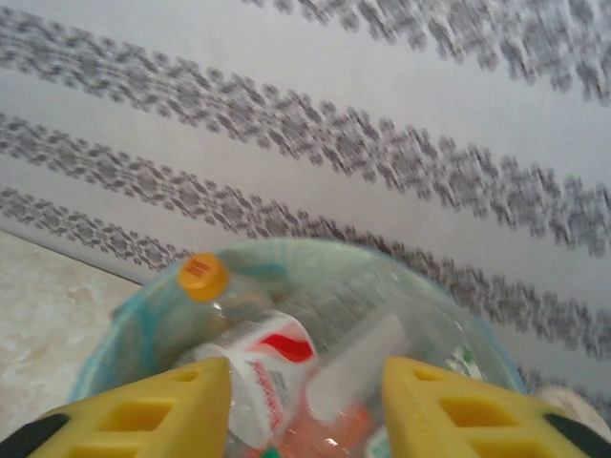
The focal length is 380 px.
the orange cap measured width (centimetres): 2.9
